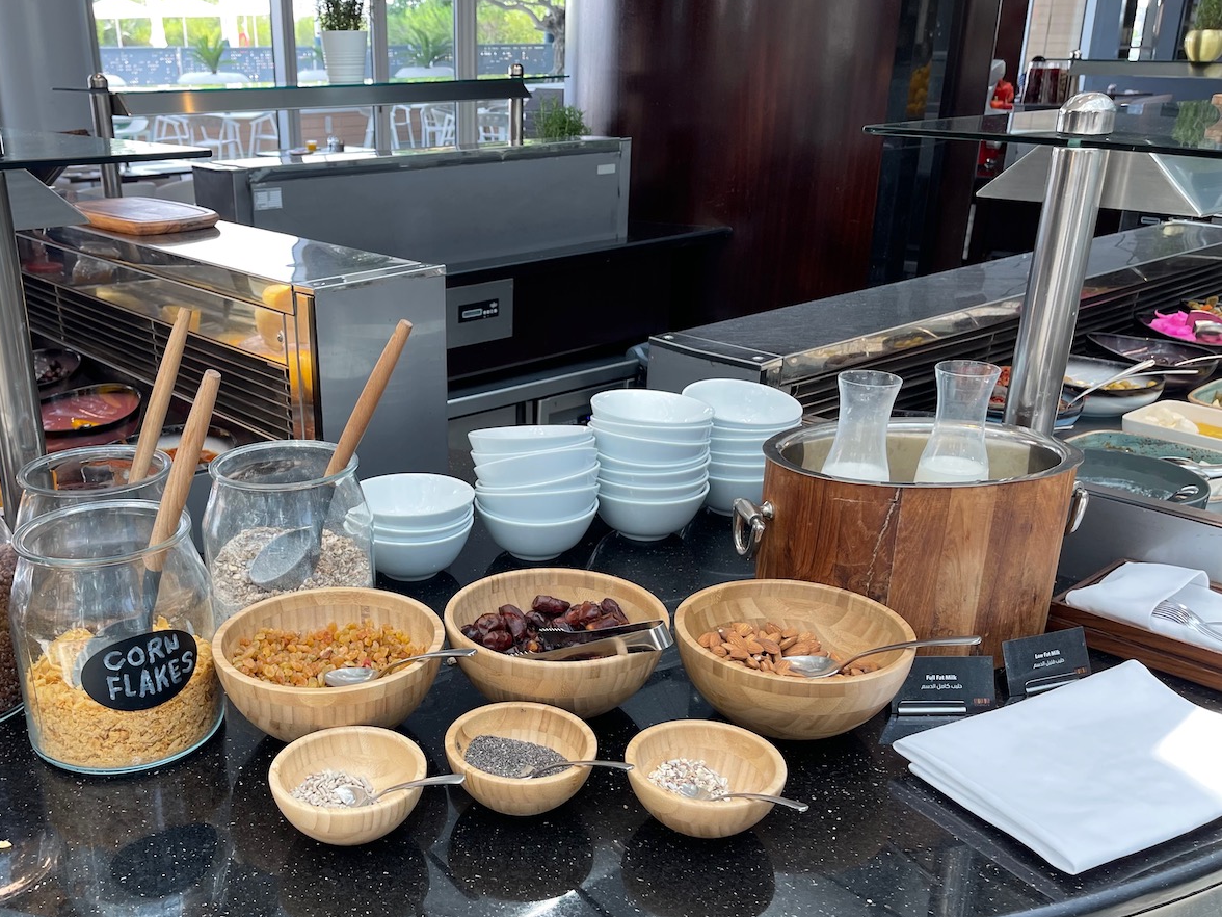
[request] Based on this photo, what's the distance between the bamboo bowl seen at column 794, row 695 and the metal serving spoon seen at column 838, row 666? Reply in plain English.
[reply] The vector from the bamboo bowl seen at column 794, row 695 to the metal serving spoon seen at column 838, row 666 has a length of 0.07m.
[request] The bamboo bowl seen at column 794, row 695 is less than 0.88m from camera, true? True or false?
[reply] False
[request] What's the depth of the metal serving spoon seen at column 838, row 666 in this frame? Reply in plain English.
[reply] As far as I can tell, the metal serving spoon seen at column 838, row 666 is 1.25m from the camera.
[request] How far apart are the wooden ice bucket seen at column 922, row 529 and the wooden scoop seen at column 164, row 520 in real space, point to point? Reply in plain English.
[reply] Between the wooden ice bucket seen at column 922, row 529 and the wooden scoop seen at column 164, row 520, the distance is 0.61m.
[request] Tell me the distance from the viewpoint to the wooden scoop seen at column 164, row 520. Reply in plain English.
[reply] Looking through the camera, the wooden scoop seen at column 164, row 520 is about 1.24m away.
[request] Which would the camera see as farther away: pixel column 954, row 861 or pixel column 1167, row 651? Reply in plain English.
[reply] Comparing pixel column 1167, row 651 and pixel column 954, row 861, the more distant object is pixel column 1167, row 651.
